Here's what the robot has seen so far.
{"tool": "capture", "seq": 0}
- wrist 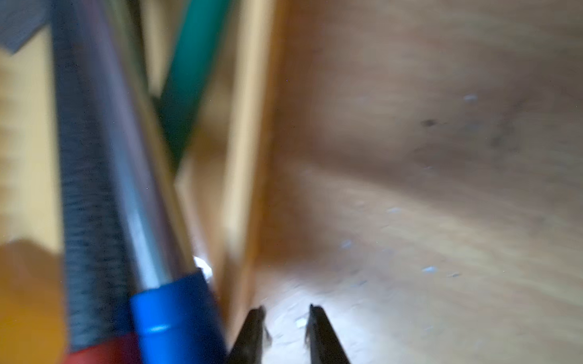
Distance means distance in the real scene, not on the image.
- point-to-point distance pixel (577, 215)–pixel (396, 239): 3 inches
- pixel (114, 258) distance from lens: 4 inches
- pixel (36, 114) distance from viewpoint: 8 inches
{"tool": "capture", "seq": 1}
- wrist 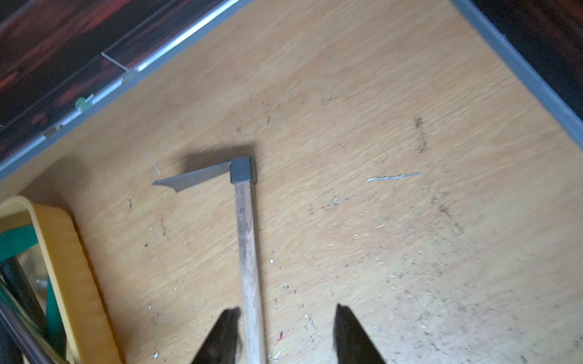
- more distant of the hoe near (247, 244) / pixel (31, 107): pixel (31, 107)
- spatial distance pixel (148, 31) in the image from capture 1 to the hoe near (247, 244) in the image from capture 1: 15 inches
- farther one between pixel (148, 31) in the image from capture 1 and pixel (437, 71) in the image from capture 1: pixel (148, 31) in the image from capture 1
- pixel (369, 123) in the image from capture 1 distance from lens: 14 inches
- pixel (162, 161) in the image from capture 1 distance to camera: 16 inches
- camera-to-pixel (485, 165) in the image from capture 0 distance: 6 inches
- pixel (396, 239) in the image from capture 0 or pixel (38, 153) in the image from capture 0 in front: pixel (396, 239) in the image from capture 0
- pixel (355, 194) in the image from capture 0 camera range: 6 inches
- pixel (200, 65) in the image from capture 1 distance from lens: 17 inches
